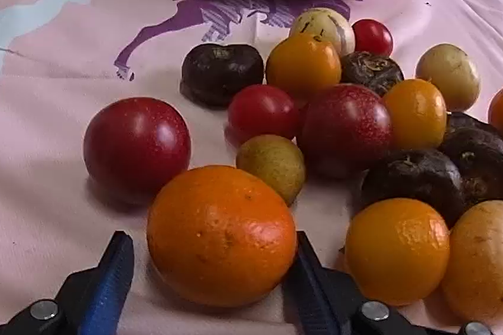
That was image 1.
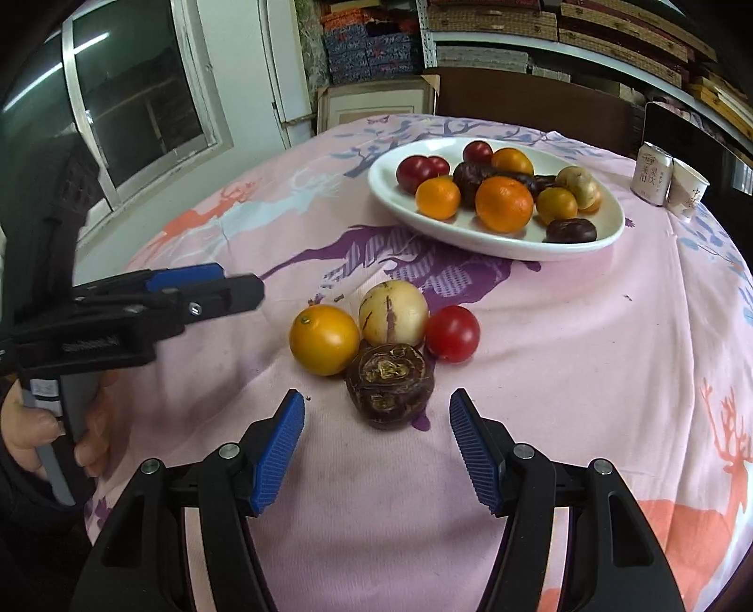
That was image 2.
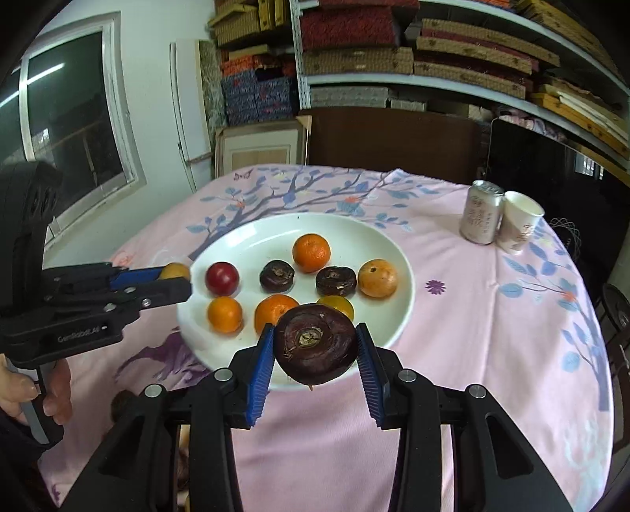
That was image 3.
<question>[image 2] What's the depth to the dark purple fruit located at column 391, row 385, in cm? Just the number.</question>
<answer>12.7</answer>
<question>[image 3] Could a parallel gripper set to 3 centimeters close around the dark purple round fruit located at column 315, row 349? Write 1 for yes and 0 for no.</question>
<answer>0</answer>
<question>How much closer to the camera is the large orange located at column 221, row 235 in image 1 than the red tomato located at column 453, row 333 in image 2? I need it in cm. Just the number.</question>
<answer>4.9</answer>
